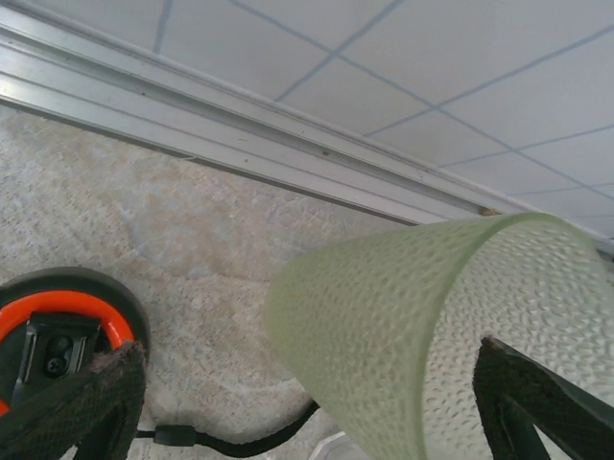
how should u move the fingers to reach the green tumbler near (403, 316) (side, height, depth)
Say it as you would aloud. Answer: right: two centimetres, up: two centimetres, back: one centimetre
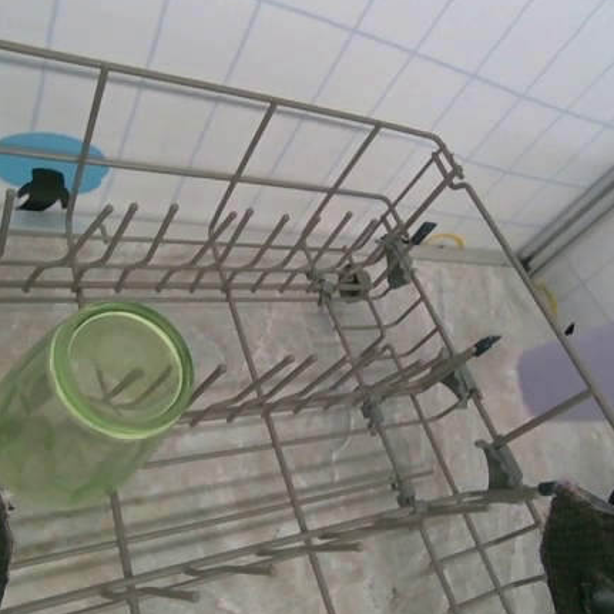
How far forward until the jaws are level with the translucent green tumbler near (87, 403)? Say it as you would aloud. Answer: eleven centimetres
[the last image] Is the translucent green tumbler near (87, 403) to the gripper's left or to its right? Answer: left
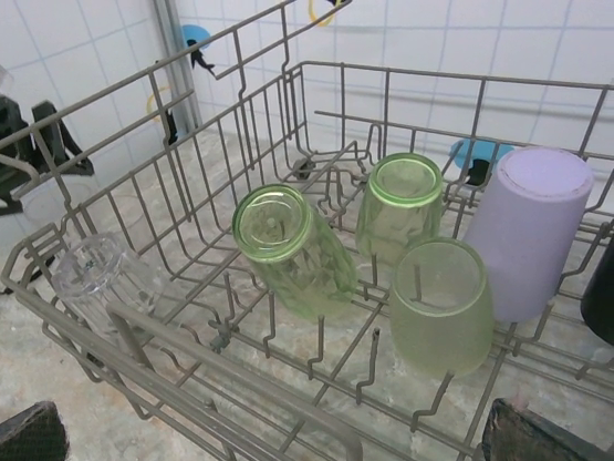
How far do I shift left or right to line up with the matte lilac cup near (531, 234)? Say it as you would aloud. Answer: right: nineteen centimetres
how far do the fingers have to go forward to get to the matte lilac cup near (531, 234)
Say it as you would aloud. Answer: twenty-three centimetres
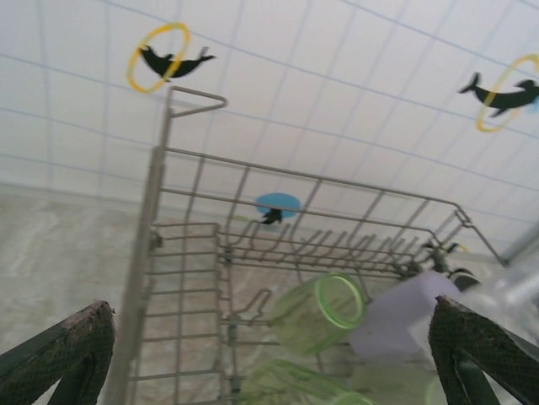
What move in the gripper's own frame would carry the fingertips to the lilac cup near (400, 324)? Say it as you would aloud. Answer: right: fifteen centimetres, down: twenty-two centimetres, forward: twenty centimetres
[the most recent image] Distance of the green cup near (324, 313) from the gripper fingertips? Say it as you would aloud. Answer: twenty-seven centimetres
